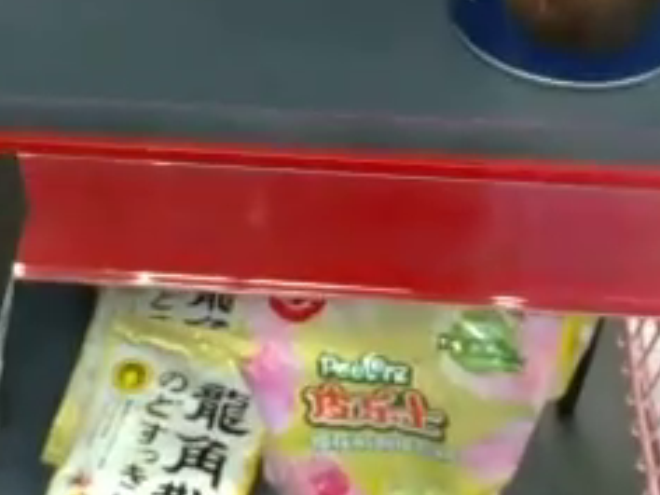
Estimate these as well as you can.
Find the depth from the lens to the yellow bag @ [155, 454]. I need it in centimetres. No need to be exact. 61
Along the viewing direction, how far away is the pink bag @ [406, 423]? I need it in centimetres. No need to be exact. 51
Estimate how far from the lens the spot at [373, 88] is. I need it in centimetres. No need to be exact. 23
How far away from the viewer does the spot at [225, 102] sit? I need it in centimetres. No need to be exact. 23
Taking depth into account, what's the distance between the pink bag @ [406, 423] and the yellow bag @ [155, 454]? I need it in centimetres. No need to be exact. 19
